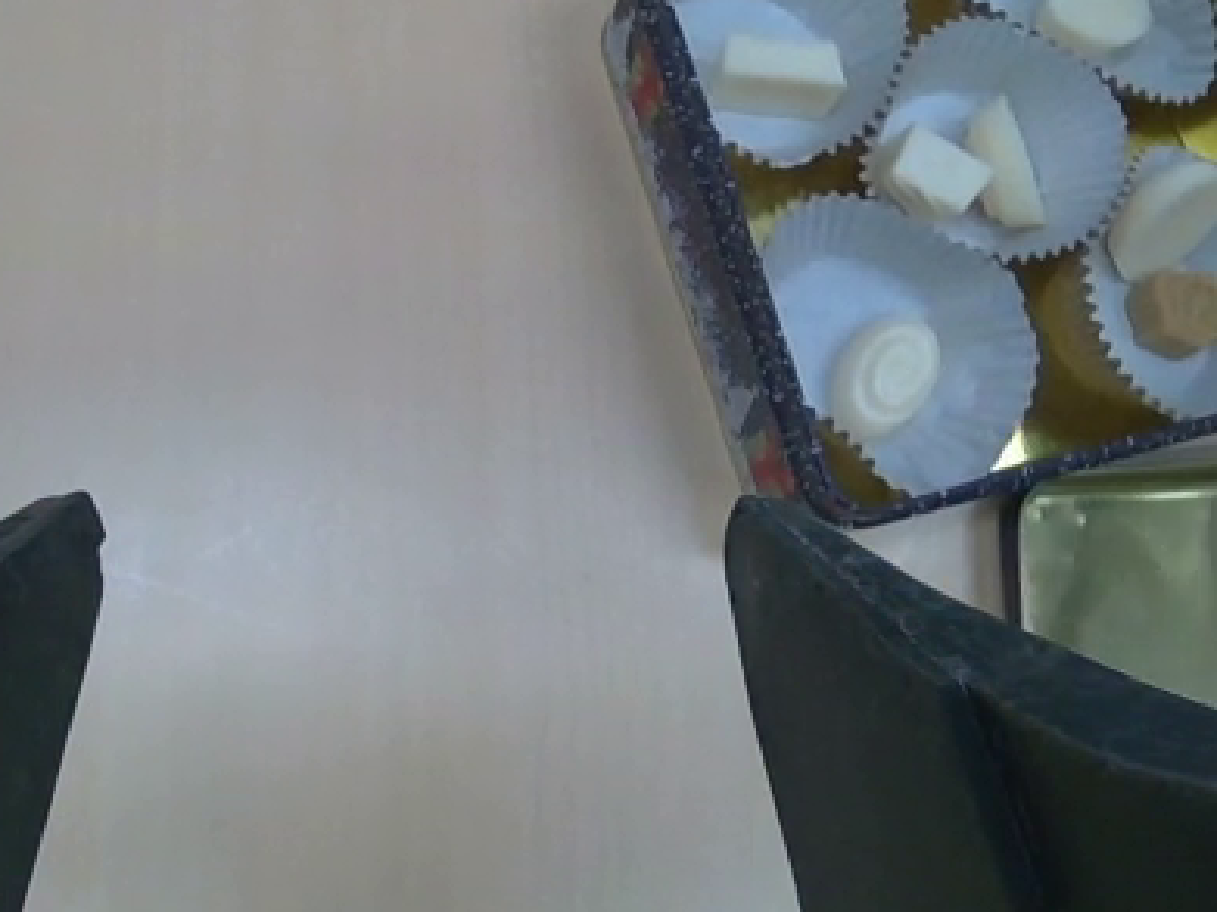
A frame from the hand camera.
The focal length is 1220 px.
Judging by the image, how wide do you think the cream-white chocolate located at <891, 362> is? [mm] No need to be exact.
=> 26 millimetres
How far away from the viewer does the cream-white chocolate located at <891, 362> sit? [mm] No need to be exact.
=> 334 millimetres
